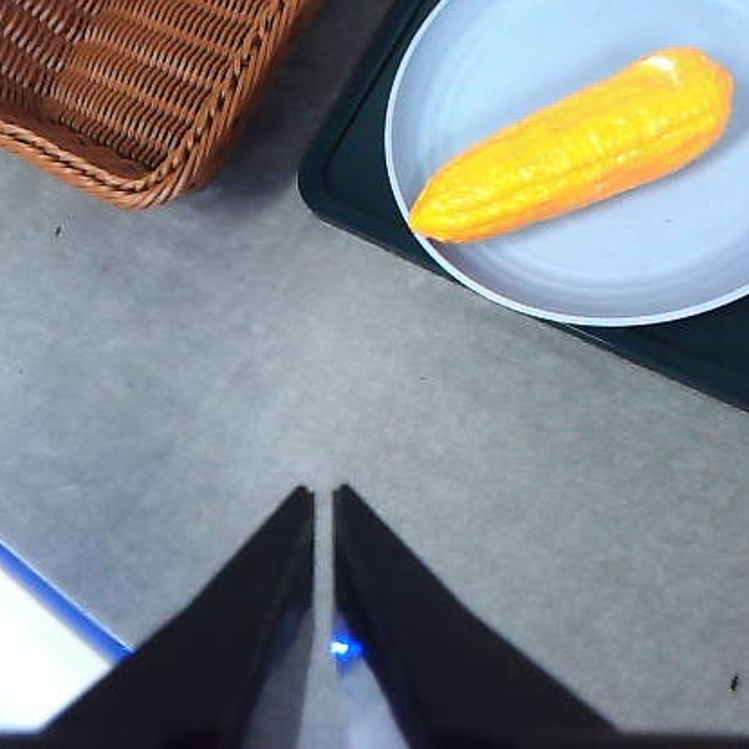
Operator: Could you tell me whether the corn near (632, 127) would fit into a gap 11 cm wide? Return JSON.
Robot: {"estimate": true}
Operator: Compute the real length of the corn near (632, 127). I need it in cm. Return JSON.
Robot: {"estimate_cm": 13.4}
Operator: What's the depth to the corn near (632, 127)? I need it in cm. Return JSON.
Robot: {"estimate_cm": 32.1}
